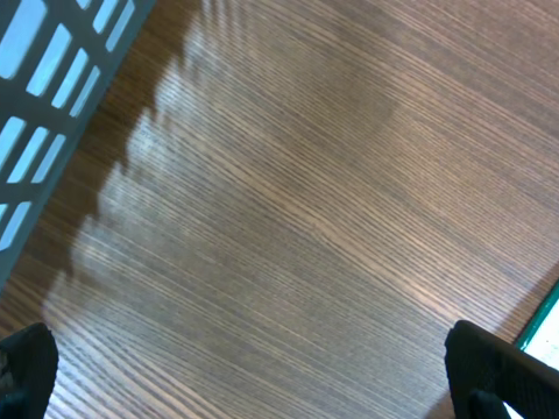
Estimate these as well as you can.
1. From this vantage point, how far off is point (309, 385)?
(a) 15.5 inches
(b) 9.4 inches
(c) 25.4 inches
(b)
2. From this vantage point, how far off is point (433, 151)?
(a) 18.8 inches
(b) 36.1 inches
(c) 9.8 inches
(c)
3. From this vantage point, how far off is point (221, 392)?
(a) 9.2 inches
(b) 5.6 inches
(a)
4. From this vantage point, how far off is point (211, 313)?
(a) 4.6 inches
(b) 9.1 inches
(b)
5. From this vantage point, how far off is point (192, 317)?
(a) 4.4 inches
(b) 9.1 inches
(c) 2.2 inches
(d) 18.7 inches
(b)
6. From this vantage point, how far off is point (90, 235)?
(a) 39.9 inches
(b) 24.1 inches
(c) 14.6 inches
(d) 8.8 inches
(d)
